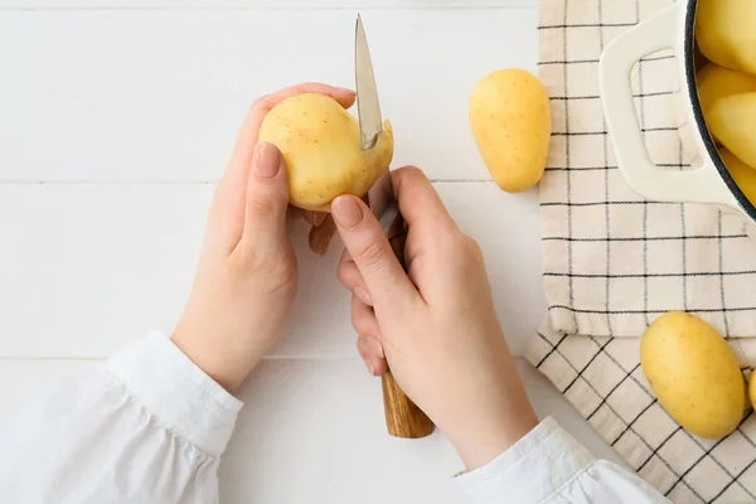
Prompt: What distance is there between the wooden knife handle seen at (393, 395) and the knife seen at (392, 227)?
Options: 0.084m | 0.050m
Response: 0.084m

Prompt: depth from camera for the wooden knife handle seen at (393, 395)
Options: 0.840m | 0.355m | 0.546m
Response: 0.546m

Prompt: Longest visible extent of the knife seen at (392, 227)?
Options: 0.130m | 0.211m
Response: 0.211m

Prompt: Give me the depth of the knife seen at (392, 227).
Options: 4.100m | 2.099m | 0.550m | 1.074m
Response: 0.550m

